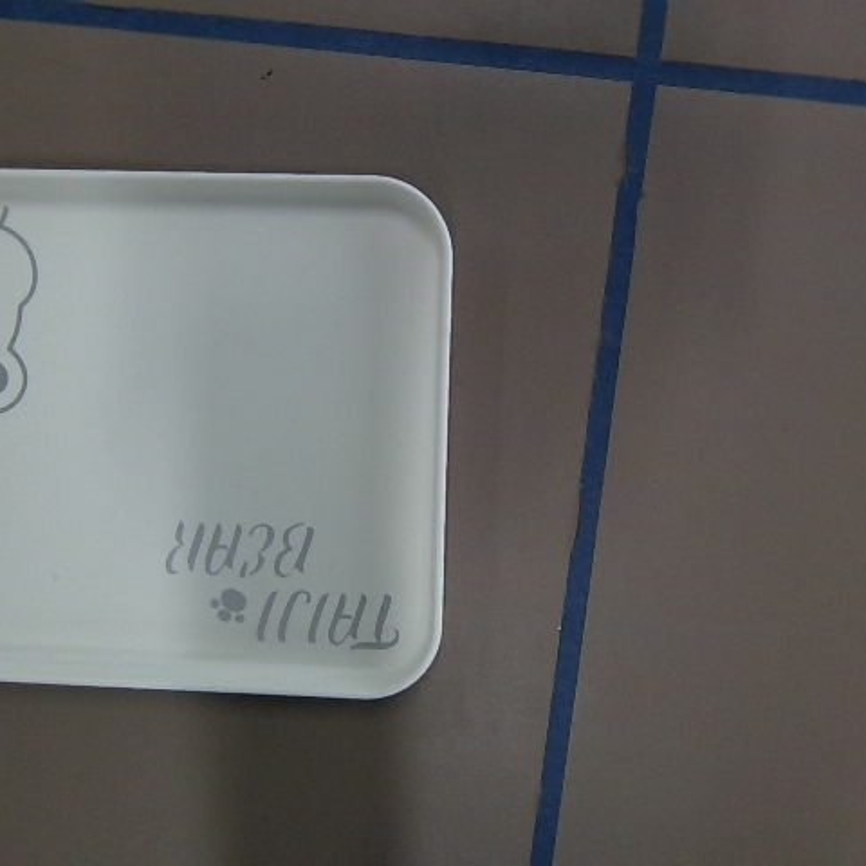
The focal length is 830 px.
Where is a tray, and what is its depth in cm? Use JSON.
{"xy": [165, 397], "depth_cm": 36.6}
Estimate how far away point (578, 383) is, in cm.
35.9
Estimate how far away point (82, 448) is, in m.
0.369
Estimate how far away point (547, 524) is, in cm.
36.4
